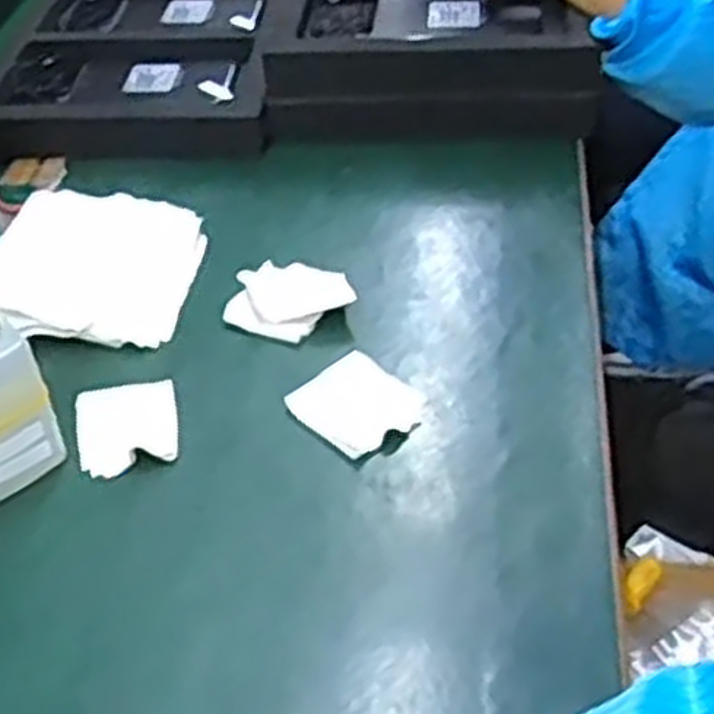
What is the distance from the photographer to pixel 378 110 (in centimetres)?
71.9

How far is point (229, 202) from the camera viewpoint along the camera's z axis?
2.234 feet

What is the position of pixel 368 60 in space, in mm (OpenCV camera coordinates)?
(7, -193, 703)

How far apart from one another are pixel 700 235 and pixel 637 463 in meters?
0.227

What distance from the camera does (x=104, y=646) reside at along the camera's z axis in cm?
45.8

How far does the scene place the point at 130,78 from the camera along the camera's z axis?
76.8 cm

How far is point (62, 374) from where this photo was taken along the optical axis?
22.34 inches

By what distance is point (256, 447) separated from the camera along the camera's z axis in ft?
1.759

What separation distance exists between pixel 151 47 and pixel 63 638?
1.581ft

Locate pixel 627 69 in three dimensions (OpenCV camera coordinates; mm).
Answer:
(168, -180, 685)

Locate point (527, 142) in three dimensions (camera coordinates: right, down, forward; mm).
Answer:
(110, -140, 711)

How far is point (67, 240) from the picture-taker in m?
0.617

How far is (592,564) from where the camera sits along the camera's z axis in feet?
1.568

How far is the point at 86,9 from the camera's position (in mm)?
854

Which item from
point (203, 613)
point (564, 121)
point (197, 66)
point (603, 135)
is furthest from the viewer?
point (603, 135)

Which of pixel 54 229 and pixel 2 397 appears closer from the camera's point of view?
pixel 2 397

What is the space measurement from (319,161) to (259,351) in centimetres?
19.0

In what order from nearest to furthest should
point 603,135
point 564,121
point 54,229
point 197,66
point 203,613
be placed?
1. point 203,613
2. point 54,229
3. point 564,121
4. point 197,66
5. point 603,135

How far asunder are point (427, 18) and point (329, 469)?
1.206 ft

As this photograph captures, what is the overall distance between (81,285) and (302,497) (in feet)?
0.605

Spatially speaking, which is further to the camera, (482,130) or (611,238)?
(611,238)

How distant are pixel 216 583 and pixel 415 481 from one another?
0.102 meters

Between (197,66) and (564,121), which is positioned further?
(197,66)
